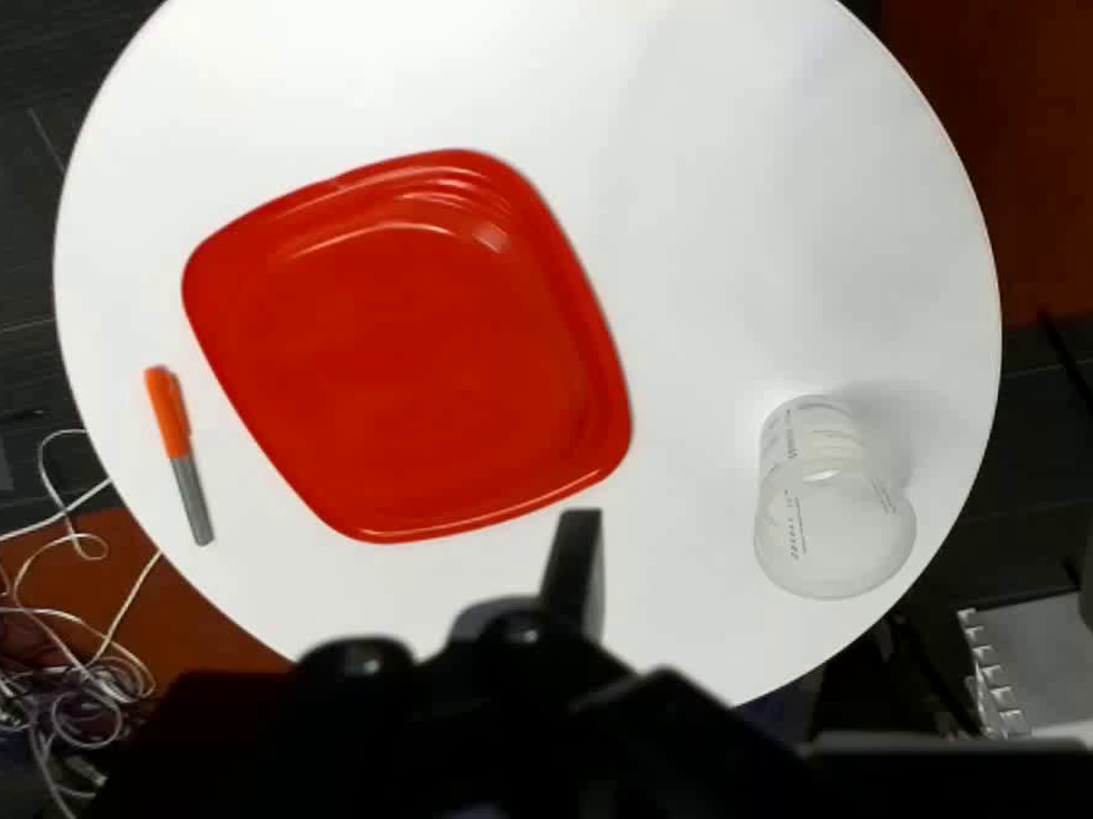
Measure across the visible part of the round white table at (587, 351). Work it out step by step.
True size: about 61.9 cm
Edges: (62, 351), (1001, 351)
Apparent size = 1001 - 62 = 939 px
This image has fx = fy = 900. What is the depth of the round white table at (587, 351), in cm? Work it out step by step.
Depth = focal length * true size / apparent size = 900 * 61.9 / 939 = 59.3 cm
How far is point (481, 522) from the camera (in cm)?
64.9
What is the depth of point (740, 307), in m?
0.574
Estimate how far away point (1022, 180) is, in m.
1.303
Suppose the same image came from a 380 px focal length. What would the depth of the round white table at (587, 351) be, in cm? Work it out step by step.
Depth = focal length * true size / apparent size = 380 * 61.9 / 939 = 25.1 cm
